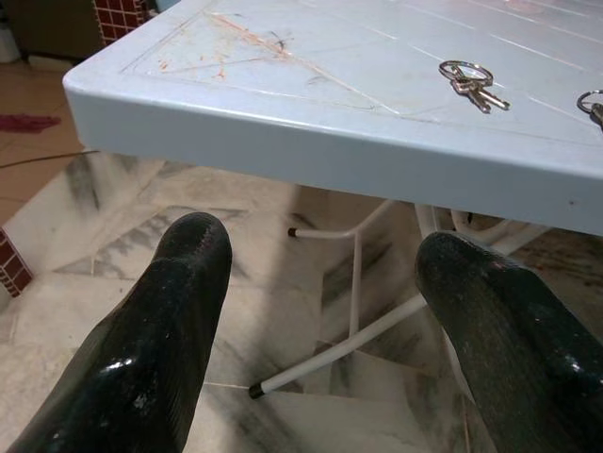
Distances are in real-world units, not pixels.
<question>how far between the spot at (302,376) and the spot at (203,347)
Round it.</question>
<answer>Around 0.82 meters, point to point.</answer>
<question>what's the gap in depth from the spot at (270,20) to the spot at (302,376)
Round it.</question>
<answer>The spot at (302,376) is 0.49 meters farther back.</answer>
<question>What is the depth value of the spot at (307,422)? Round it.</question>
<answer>About 0.79 meters.</answer>
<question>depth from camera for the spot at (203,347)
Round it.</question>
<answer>0.08 meters from the camera.</answer>
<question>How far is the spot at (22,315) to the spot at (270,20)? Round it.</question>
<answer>The distance is about 0.90 meters.</answer>
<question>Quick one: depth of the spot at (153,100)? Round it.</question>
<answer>0.23 meters, roughly.</answer>
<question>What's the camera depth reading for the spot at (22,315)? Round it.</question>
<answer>The camera is 0.88 meters from the spot at (22,315).</answer>
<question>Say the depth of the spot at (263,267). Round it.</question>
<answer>The spot at (263,267) sits about 1.02 meters away.</answer>
